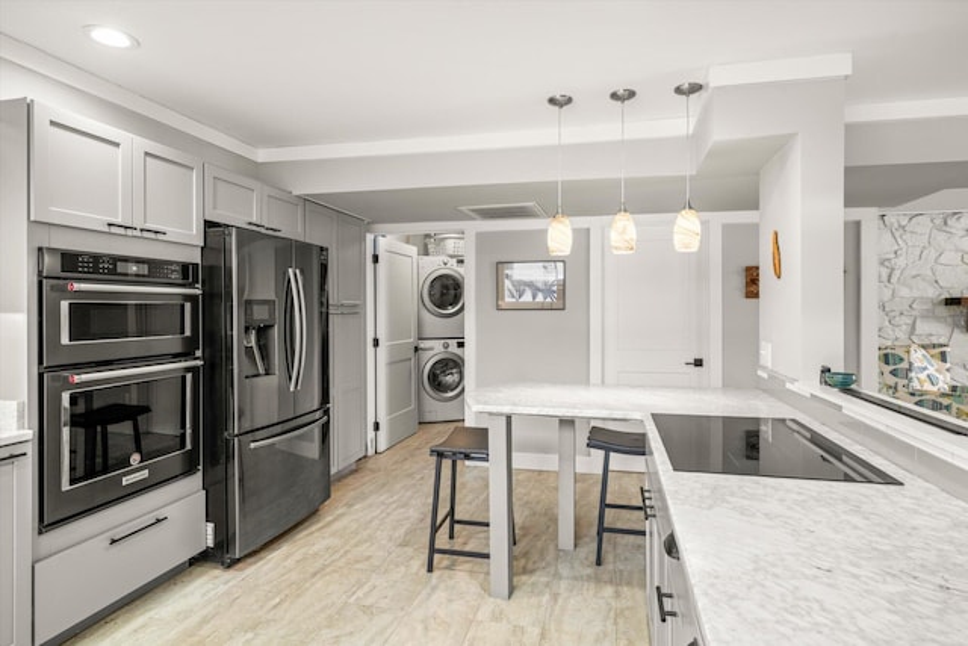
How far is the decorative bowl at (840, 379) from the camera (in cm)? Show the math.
Opposite edges: (823, 379), (856, 381)
Real span ≈ 12.7 cm
Apparent span = √((856 - 823)² + (381 - 379)²) = 33 px
Focal length ≈ 560 px
Depth = focal length × real span / apparent span = 560 × 12.7 / 33 = 215.5 cm
